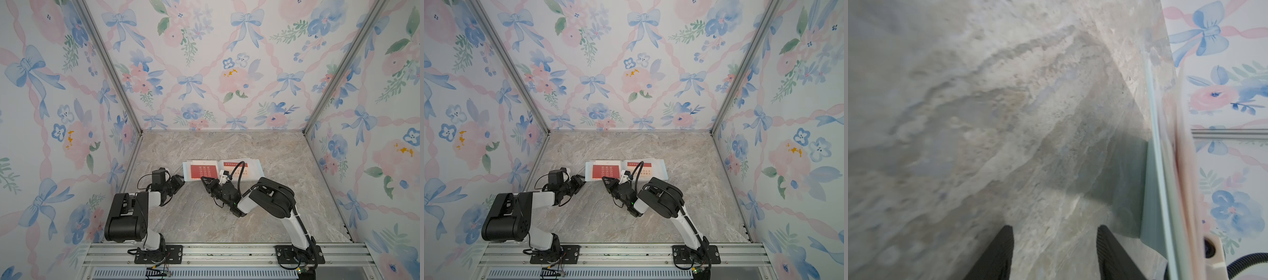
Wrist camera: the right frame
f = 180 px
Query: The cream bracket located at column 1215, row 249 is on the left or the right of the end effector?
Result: right
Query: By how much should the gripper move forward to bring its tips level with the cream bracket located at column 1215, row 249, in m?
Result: 0.058 metres ahead.
